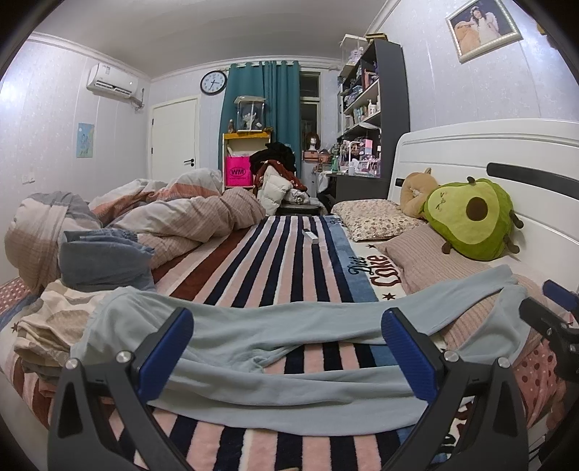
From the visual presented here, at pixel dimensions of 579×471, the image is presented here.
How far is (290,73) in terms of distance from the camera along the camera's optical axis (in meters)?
2.432

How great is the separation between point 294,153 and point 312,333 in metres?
2.790

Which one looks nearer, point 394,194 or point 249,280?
point 249,280

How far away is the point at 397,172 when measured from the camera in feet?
4.501

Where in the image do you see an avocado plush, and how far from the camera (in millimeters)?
(470, 217), 527 millimeters

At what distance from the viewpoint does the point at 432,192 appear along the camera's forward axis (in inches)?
28.11

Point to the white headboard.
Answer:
[507,152]

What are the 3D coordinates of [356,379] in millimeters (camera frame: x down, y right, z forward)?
(207, 107, 282)

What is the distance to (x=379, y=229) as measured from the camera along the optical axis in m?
0.944

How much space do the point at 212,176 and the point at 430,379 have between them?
3.601 ft

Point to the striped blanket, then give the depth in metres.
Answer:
(275, 254), 0.841 metres

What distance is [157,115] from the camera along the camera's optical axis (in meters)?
2.673

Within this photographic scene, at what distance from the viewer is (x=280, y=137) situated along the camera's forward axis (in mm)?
2752

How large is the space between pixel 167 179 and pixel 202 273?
3067 millimetres

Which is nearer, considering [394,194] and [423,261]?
[423,261]

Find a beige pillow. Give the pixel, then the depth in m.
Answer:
[434,261], 0.551 m

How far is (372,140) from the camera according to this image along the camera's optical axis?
1.942 metres

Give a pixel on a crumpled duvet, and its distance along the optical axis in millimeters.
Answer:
(145, 214), 667 millimeters

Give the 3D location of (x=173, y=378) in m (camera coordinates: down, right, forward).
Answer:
(0.174, -0.148, 0.222)

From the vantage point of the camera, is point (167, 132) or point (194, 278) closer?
point (194, 278)

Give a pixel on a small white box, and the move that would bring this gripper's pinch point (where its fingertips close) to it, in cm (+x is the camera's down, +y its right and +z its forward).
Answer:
[311, 236], offset (-7.0, 11.0, 86.2)

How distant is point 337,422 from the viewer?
0.729 feet

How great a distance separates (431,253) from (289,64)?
3.157 metres
